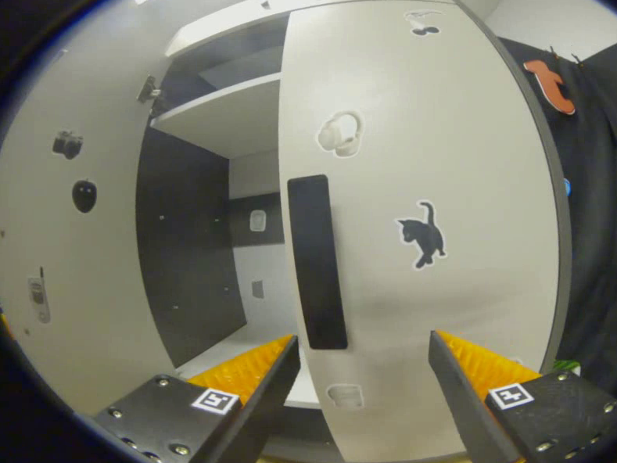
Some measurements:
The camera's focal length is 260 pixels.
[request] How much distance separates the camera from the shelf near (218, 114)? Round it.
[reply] ~14 inches.
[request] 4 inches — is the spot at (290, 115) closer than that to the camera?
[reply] No.
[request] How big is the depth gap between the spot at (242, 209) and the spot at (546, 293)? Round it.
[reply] ~16 inches.
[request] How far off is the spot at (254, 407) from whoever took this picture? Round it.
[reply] ~3 inches.
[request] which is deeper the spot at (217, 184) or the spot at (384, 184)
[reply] The spot at (217, 184).
